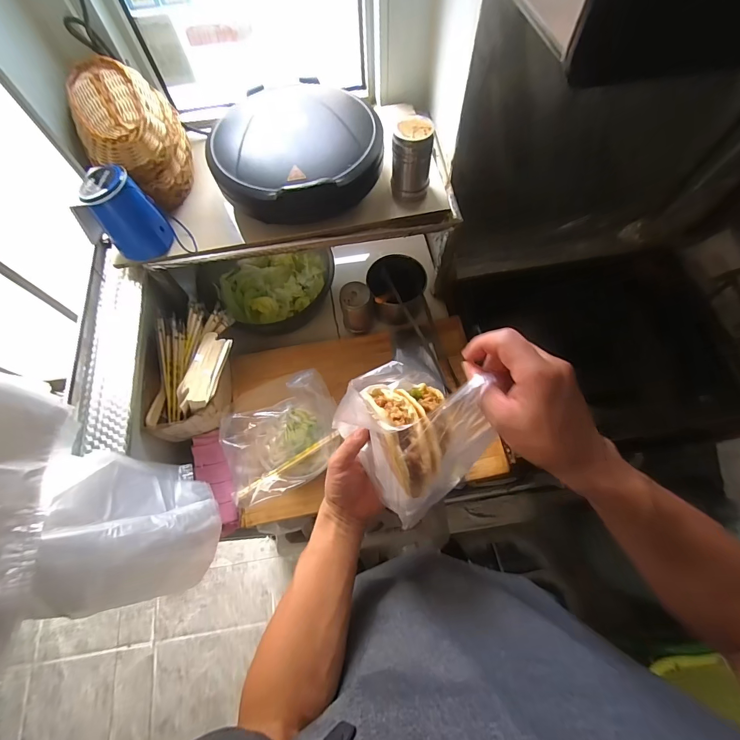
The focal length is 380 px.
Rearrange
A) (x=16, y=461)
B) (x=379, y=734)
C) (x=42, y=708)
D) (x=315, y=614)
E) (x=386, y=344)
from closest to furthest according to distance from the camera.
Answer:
(x=379, y=734)
(x=16, y=461)
(x=315, y=614)
(x=386, y=344)
(x=42, y=708)

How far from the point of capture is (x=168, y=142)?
608 millimetres

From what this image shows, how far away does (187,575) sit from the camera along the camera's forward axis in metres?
0.421

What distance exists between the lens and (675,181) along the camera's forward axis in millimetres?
840

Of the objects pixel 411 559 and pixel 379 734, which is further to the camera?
pixel 411 559

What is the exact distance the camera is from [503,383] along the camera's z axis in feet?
1.110

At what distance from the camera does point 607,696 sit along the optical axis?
23.8 cm

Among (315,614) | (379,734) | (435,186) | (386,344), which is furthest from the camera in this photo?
(386,344)

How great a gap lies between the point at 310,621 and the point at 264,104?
0.777m

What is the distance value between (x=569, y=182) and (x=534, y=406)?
73.1 cm

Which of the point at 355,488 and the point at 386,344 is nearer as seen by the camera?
the point at 355,488

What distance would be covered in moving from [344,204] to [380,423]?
1.454 ft

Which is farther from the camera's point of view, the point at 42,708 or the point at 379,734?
the point at 42,708

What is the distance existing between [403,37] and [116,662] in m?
1.992

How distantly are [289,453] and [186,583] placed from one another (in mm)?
258

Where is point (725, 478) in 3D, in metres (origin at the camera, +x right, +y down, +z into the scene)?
(0.808, 0.245, 0.855)

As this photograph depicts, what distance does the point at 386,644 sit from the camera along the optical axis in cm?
34.5

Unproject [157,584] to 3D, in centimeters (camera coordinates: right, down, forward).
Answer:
(-22.5, 22.8, 39.8)

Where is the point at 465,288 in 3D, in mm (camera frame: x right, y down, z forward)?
(219, -185, 861)

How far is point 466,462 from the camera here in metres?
0.377

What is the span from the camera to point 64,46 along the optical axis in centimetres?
59.8

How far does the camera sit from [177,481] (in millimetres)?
479

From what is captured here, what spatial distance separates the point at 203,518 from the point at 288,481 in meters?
0.182
